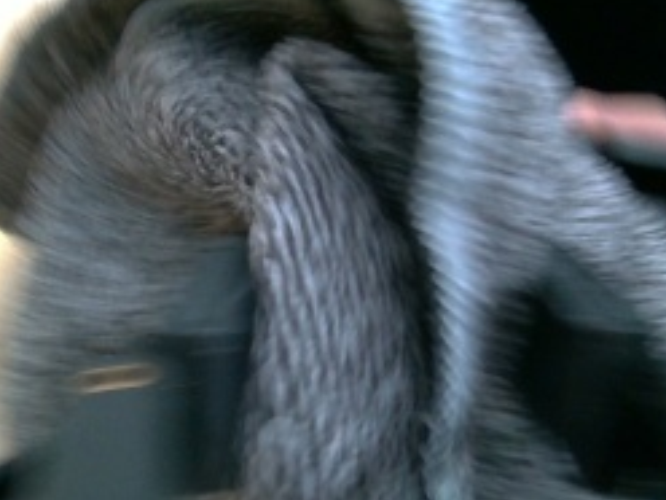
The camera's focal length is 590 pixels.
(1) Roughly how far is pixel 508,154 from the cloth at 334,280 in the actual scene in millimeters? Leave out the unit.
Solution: 32
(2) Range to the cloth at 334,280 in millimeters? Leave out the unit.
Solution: 82
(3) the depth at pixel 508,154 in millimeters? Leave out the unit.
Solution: 88
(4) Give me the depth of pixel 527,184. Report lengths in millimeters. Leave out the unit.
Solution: 88
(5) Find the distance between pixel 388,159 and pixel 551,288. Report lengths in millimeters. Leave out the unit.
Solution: 30
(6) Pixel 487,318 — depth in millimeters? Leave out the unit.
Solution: 84
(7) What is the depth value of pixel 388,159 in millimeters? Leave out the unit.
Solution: 89
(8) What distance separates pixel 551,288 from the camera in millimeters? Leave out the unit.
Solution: 79
